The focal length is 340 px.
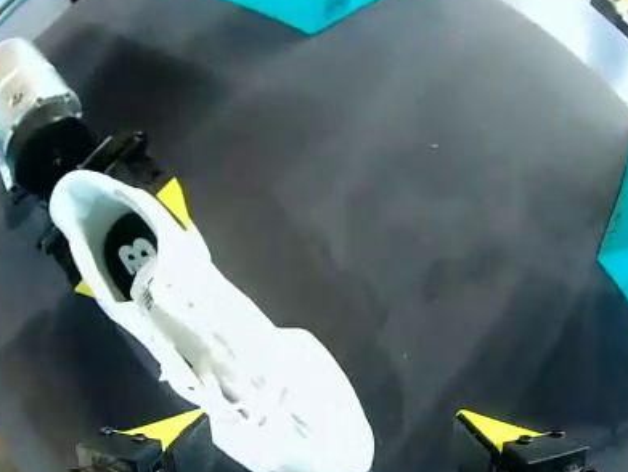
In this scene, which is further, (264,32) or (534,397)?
(264,32)

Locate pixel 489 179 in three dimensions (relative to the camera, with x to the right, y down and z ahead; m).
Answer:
(0.171, -0.062, 0.301)

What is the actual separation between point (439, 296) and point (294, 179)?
16.4 centimetres

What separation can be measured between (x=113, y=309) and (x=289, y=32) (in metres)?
0.360

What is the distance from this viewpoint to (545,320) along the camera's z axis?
0.852 feet

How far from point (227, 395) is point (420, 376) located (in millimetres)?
161

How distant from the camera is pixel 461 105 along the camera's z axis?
12.91 inches

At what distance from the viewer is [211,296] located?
17.8cm

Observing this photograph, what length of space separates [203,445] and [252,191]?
0.778 ft

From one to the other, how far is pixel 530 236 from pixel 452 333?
5.11 inches

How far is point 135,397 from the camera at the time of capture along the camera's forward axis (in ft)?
0.823

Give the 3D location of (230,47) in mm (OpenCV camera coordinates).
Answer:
(-103, -235, 361)

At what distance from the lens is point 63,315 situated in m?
0.275

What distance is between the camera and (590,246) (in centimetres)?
27.9

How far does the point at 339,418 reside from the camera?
0.632 feet

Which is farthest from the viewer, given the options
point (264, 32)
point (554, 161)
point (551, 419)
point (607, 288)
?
point (264, 32)

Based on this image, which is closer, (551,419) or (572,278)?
(551,419)

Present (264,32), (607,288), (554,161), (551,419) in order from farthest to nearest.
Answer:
(264,32) → (554,161) → (607,288) → (551,419)

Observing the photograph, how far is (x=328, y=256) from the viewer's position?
0.926ft

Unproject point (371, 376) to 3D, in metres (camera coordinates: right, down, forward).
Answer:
(0.047, 0.113, 0.253)

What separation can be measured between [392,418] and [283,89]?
13.15 inches

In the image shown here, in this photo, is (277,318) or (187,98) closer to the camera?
(277,318)

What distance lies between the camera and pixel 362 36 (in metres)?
0.360
